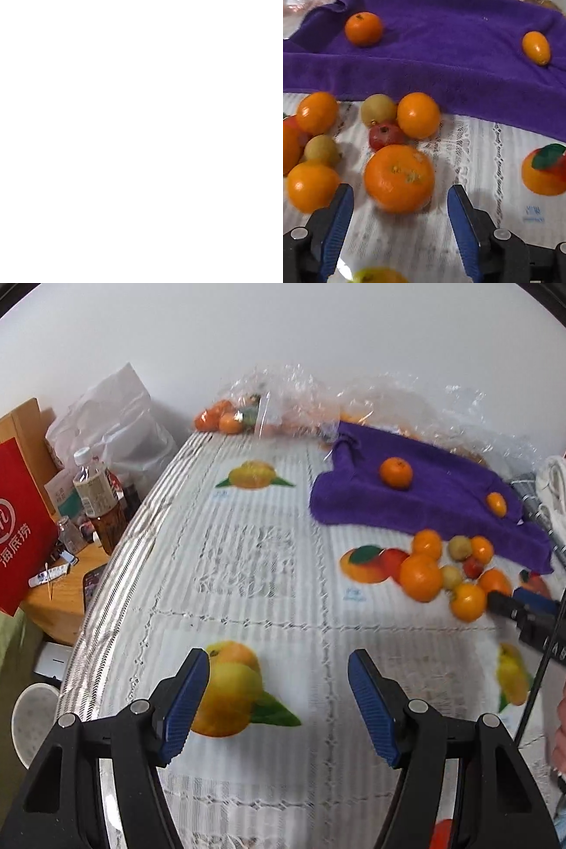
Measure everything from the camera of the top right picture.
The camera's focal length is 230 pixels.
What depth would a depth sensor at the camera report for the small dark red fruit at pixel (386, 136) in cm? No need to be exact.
15
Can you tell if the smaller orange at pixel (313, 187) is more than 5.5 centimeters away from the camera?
Yes
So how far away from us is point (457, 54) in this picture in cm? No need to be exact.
23
